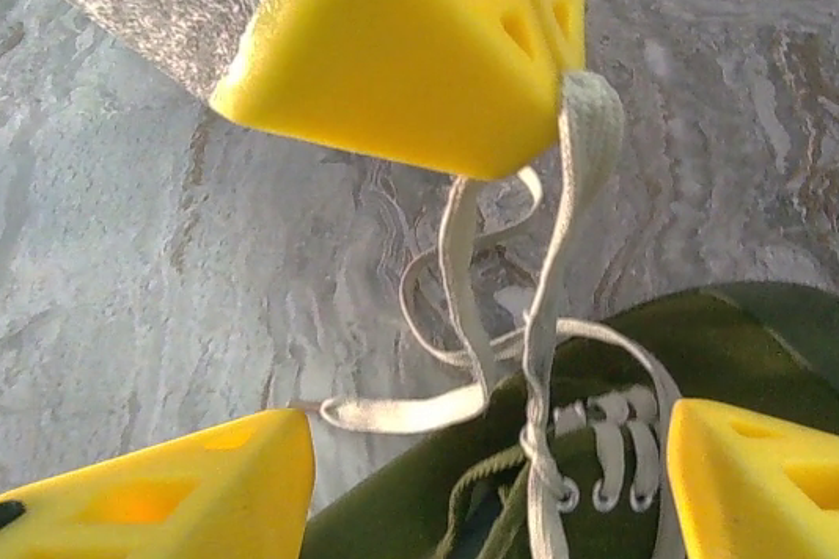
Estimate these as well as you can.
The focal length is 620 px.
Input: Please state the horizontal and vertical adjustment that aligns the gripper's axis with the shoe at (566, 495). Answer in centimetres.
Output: Move the gripper 2.1 centimetres right and 6.7 centimetres down.
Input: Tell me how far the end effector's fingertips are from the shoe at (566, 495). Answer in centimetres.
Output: Looks like 8.2 centimetres.
